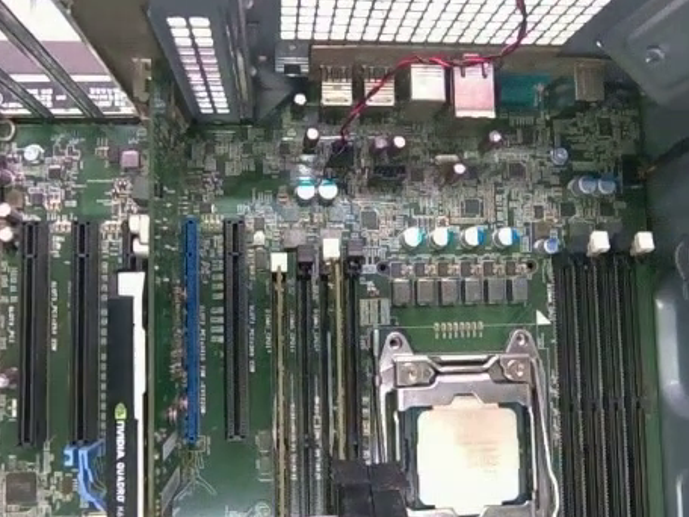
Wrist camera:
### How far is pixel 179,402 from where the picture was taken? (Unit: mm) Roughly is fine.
216

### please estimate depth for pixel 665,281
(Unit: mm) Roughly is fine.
269

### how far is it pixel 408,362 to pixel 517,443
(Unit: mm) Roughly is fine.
57

